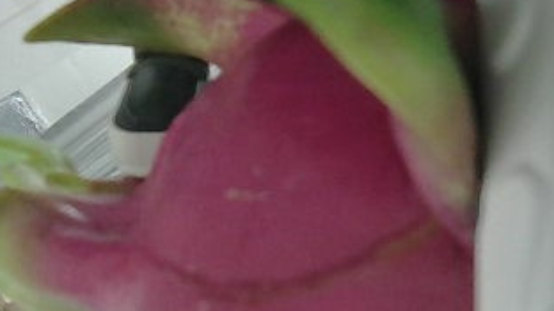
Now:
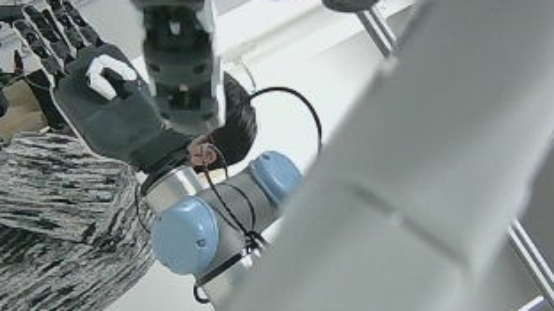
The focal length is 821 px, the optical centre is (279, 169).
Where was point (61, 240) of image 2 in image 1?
out of view
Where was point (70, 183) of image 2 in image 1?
out of view
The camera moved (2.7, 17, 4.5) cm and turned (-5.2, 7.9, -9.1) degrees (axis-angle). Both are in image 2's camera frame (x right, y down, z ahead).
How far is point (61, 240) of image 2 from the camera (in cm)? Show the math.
Match in image 1: out of view, so can't triangulate
Estimated depth ≈ 169.5 cm
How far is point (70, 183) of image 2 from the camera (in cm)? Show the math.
Match in image 1: out of view, so can't triangulate
Estimated depth ≈ 167.8 cm
